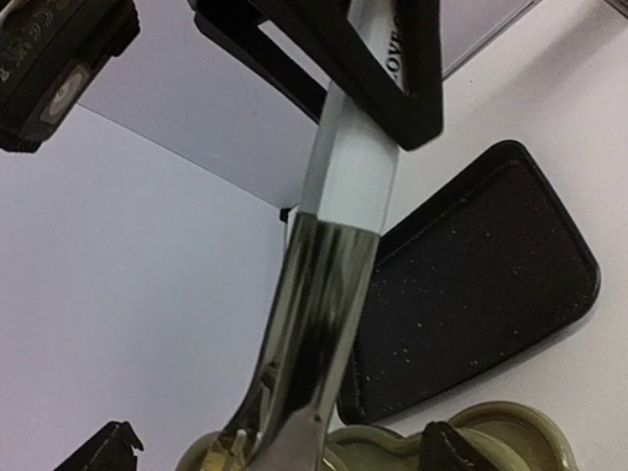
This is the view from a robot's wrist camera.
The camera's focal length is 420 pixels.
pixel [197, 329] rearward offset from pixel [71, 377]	0.17 m
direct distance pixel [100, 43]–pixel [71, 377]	0.53 m
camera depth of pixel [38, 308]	0.50 m
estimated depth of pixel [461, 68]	0.61 m
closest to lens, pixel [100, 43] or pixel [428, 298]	pixel [100, 43]
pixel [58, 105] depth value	0.10 m
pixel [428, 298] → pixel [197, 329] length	0.38 m
